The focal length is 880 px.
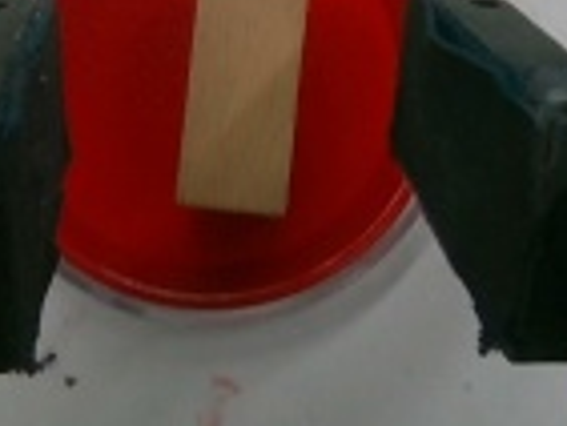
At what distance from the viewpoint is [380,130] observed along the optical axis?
0.467 feet

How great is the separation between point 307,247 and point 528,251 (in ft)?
0.20

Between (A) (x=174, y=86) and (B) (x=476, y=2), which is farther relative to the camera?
(A) (x=174, y=86)

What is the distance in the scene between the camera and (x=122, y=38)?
0.14 meters

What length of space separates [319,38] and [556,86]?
0.208 feet

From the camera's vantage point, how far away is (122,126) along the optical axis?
14.1 centimetres

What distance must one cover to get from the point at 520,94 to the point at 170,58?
0.236ft

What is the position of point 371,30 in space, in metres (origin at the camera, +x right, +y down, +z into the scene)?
(0.014, -0.030, 0.143)

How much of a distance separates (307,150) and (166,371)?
0.05 metres

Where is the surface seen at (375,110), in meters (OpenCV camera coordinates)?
(0.015, -0.017, 0.142)

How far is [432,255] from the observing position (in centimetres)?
15.5

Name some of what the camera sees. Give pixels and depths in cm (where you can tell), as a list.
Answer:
- round red dish (126,30): 14.2 cm
- small tan wooden block (243,82)

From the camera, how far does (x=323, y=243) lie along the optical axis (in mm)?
142

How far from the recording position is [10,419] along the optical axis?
152 millimetres

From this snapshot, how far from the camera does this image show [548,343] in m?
0.09

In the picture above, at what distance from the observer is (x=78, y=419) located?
15.2cm

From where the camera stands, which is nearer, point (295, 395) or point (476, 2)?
point (476, 2)
